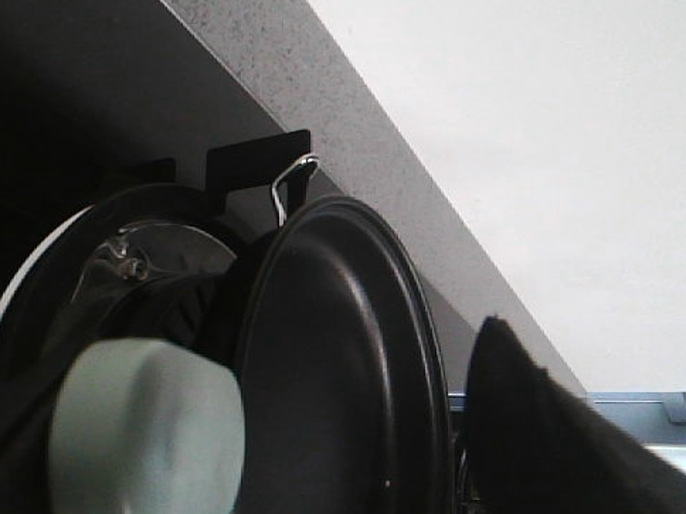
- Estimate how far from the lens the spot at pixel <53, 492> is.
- approx. 3.4 inches
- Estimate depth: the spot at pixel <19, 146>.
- approx. 8.9 inches
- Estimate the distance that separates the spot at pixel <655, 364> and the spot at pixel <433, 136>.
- approx. 25.8 inches
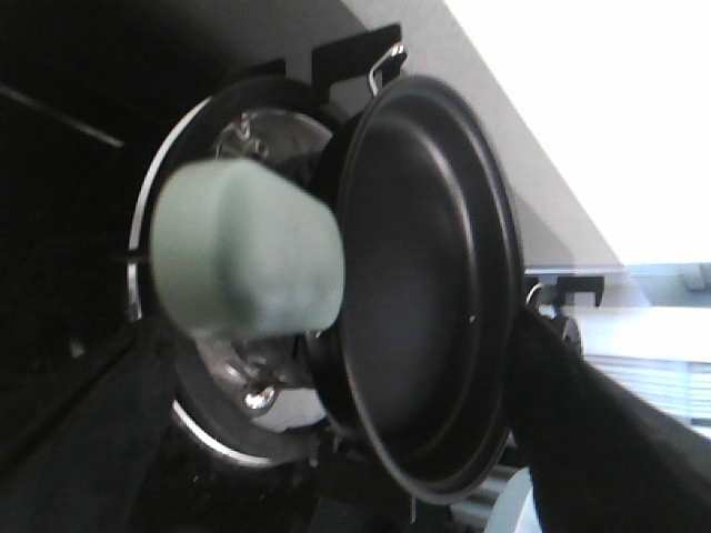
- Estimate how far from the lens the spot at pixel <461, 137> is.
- approx. 10.2 inches
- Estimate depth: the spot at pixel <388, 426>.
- approx. 9.0 inches
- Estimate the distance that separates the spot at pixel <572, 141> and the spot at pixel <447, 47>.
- approx. 11.4 inches
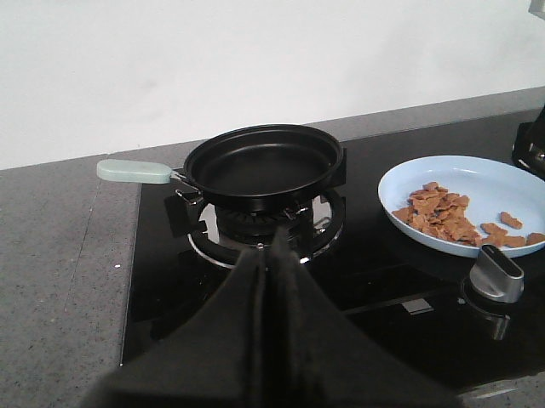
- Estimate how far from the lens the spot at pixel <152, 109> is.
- approx. 26.3 inches
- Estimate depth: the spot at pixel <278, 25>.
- approx. 25.4 inches
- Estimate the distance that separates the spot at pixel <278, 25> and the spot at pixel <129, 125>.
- approx. 11.2 inches
